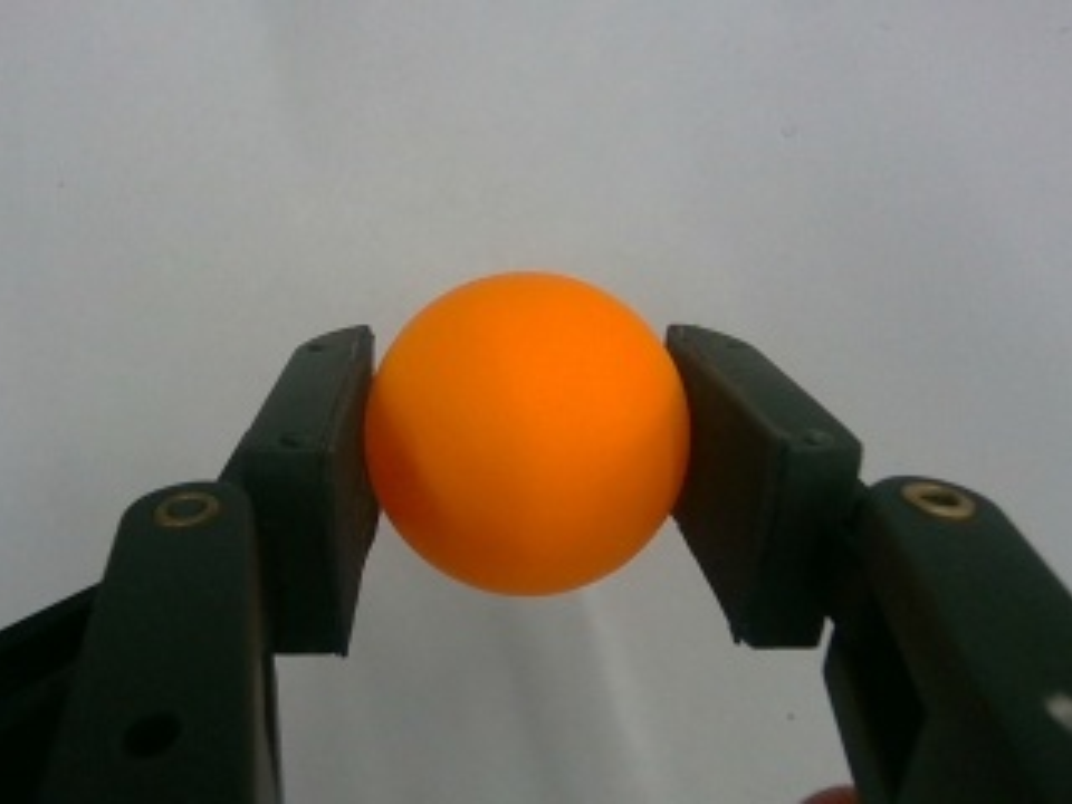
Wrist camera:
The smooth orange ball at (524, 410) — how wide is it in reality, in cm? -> Around 4.2 cm, I'd say.
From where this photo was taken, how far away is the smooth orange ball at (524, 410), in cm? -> I'd estimate 8.6 cm.
